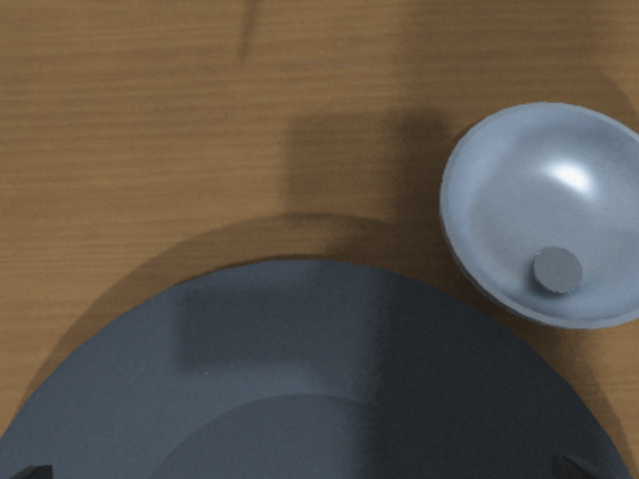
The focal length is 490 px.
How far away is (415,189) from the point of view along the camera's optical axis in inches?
9.78

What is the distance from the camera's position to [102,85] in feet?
0.862

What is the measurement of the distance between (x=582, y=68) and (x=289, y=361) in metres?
0.223

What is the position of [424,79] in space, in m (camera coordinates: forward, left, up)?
(0.274, -0.055, 0.084)

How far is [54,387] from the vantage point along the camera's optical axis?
188 millimetres

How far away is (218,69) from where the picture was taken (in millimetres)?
270

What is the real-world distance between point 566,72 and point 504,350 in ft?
0.537

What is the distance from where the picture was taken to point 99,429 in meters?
0.187

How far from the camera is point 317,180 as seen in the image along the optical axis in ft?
0.812

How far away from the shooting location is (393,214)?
243 millimetres

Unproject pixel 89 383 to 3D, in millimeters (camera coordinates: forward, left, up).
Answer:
(191, 93, -58)

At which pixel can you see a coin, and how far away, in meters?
(556, 270), 0.227 meters

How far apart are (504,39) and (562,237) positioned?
4.70 inches

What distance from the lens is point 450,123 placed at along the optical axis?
0.866 ft

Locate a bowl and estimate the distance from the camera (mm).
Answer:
[570,206], 244 mm
